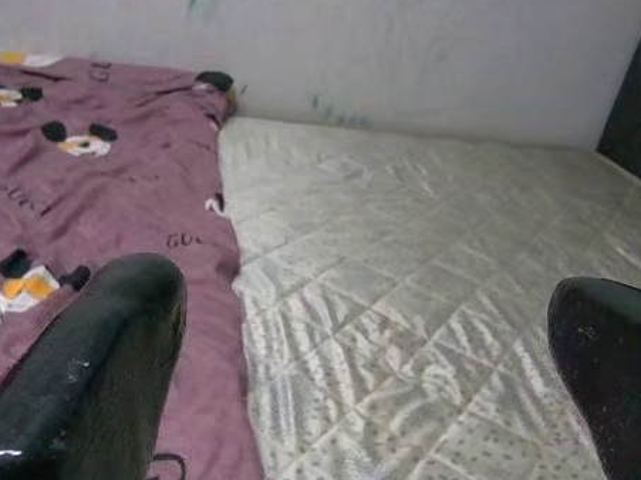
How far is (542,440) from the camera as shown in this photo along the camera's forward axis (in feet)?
2.094

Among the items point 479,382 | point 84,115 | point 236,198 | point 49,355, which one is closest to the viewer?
point 49,355

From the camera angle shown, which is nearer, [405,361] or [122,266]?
[122,266]

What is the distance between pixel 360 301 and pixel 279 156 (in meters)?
0.527

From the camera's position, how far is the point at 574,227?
118.5cm

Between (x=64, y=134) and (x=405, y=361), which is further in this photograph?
(x=64, y=134)

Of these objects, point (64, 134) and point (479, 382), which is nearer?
point (479, 382)

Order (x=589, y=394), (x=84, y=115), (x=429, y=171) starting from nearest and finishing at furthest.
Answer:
(x=589, y=394)
(x=84, y=115)
(x=429, y=171)

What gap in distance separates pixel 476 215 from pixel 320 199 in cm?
32.0

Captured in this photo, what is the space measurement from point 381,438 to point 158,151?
732 millimetres

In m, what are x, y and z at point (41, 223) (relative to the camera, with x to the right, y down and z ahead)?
(-0.400, -0.023, 0.837)

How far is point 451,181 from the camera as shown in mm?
1303

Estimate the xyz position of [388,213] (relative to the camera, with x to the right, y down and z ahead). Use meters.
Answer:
(0.129, -0.049, 1.096)

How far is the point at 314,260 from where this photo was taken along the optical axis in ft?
2.954

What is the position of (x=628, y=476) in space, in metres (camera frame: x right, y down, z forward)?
(0.042, 0.032, 0.077)

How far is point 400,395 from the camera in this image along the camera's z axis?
66.8 cm

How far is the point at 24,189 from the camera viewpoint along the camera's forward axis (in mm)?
906

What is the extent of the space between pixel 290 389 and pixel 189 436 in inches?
5.70

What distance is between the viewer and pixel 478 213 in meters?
1.168

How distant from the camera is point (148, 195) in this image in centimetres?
95.1

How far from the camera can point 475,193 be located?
1.258 m

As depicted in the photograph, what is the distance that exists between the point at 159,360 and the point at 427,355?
686 millimetres

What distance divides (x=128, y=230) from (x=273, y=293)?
0.236 meters
